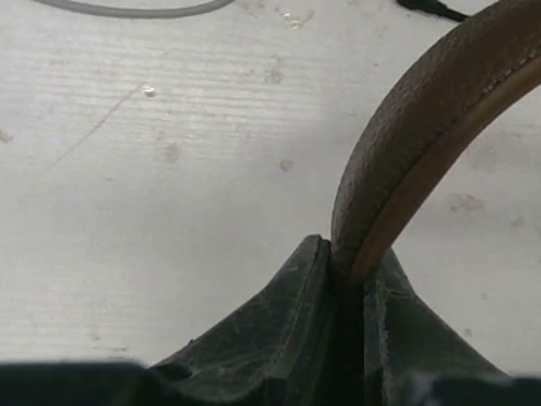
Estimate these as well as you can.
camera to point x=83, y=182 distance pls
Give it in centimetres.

33.8 centimetres

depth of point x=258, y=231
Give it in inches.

13.6 inches

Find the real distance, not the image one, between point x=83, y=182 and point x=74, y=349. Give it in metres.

0.084 metres

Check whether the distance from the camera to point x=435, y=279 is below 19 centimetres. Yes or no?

No

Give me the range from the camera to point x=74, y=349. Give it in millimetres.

344 millimetres

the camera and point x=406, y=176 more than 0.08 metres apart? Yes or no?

Yes

